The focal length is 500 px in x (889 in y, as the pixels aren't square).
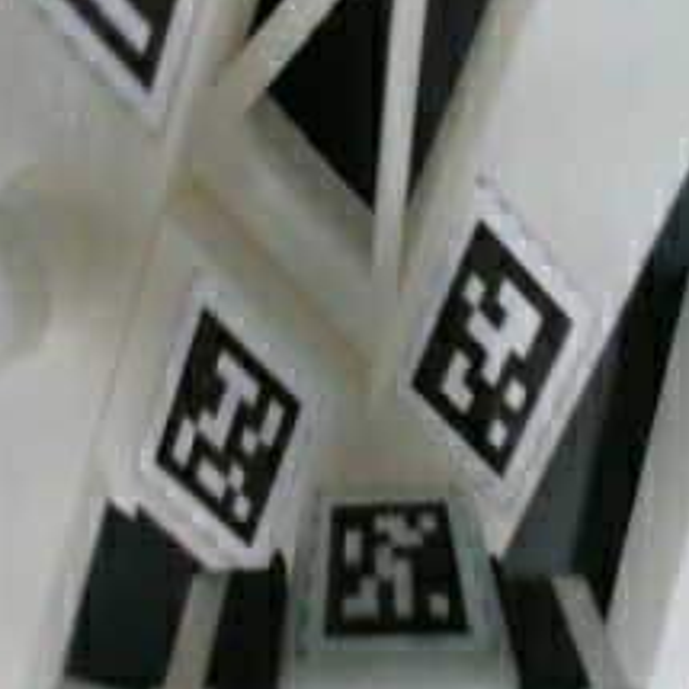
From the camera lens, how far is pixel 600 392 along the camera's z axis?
194 mm

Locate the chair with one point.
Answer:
(495, 331)

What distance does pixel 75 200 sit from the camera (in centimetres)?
8.6

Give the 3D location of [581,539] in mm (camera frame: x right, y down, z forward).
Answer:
(97, 45, 206)

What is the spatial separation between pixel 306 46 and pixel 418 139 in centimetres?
4.3

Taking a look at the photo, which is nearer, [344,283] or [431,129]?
[344,283]

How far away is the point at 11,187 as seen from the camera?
0.084m

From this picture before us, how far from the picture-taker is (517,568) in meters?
0.211

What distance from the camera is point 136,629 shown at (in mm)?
228

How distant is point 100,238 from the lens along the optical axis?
87 mm

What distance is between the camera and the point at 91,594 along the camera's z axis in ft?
0.737

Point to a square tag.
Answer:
(389, 581)

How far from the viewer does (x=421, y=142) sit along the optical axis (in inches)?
7.04

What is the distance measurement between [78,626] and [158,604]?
0.125 ft

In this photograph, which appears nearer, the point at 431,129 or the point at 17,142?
the point at 17,142

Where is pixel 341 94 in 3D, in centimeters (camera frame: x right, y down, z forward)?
(-0.1, -4.9, 17.6)

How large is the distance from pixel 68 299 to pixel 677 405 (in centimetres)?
19.3

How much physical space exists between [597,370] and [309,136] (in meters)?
0.119

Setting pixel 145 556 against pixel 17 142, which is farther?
pixel 145 556
